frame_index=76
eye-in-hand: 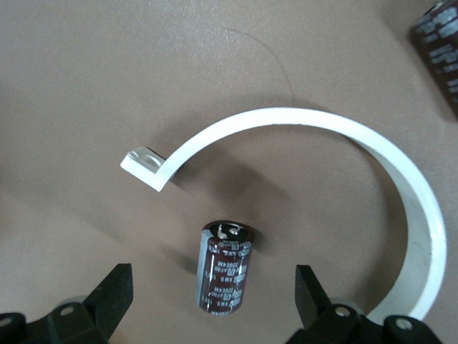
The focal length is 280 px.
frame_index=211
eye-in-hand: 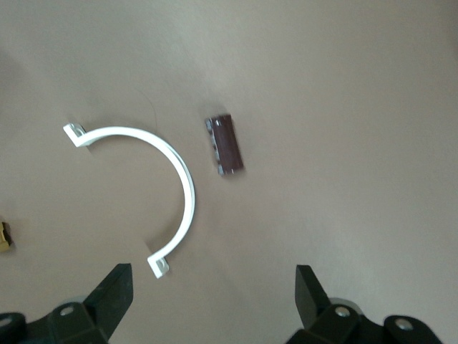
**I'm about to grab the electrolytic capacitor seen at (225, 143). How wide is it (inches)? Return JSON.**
{"value_in": 1.0}

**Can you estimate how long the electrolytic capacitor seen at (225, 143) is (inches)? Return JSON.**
{"value_in": 2.5}

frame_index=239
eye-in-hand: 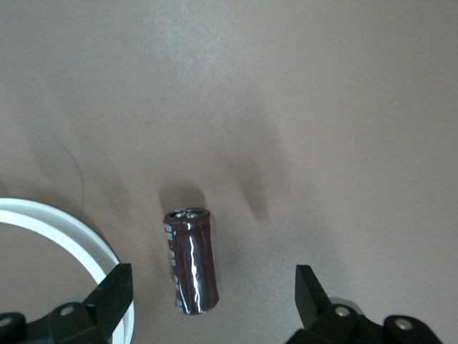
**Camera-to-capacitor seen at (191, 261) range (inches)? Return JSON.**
{"value_in": 6.7}

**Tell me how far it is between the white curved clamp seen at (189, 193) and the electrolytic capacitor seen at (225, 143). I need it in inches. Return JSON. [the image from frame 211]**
{"value_in": 2.7}

